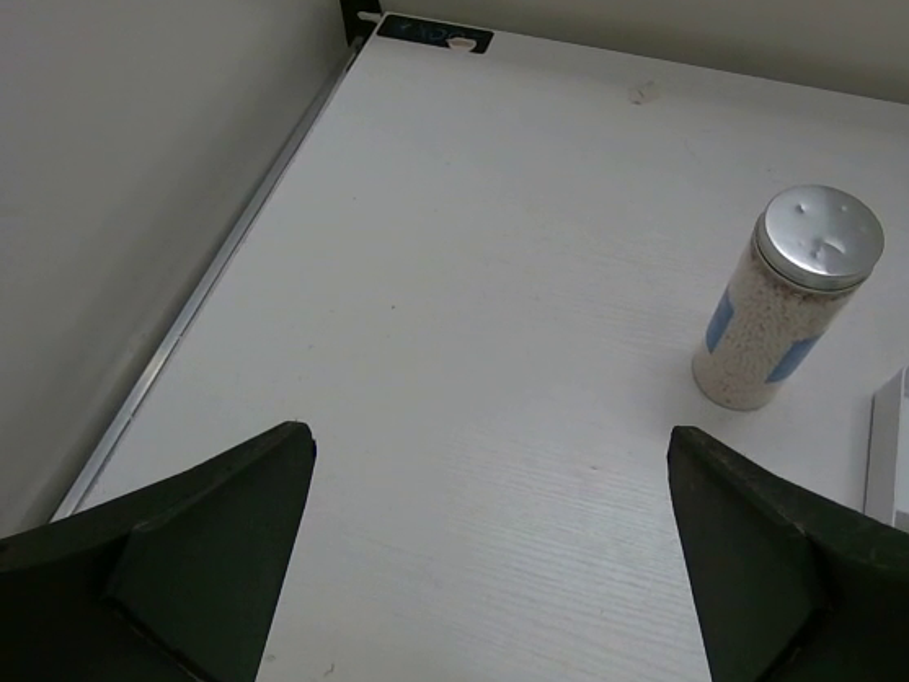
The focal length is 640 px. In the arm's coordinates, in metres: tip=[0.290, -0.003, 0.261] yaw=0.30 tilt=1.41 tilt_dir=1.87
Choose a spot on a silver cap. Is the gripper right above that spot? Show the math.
Silver cap: pixel (821, 239)
Where the gripper would land: (491, 615)
Offset right in the image ≈ 0.155 m
Offset up in the image ≈ 0.147 m
Image right, in the arm's axes = (cos(yaw), sin(yaw)) = (cos(0.30), sin(0.30)) = (0.955, 0.296)
Image up, in the arm's axes = (-sin(yaw), cos(yaw)) = (-0.296, 0.955)
Move = offset right · image right + offset up · image up = 0.155 · (0.955, 0.296) + 0.147 · (-0.296, 0.955) = (0.105, 0.186) m
Target = tip + move = (0.290, -0.003) + (0.105, 0.186) = (0.395, 0.183) m
Length of the move = √(0.105² + 0.186²) = 0.214 m
Lined up (within 0.02 m)? 0.214 ≥ 0.02, so no
